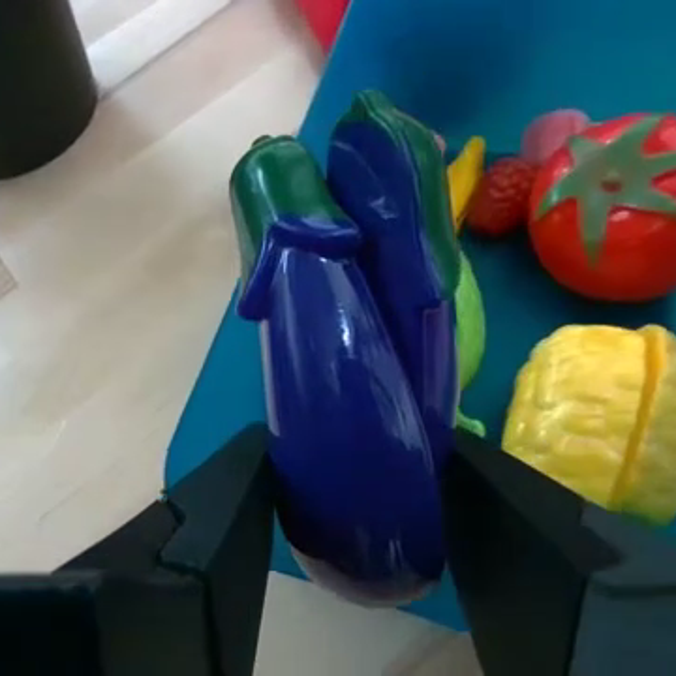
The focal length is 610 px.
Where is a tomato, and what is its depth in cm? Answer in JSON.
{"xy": [631, 199], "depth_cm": 16.4}
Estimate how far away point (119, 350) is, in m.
0.215
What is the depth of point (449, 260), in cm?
8.9
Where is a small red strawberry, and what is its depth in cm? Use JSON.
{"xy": [498, 213], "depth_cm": 19.8}
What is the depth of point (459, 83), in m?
0.225
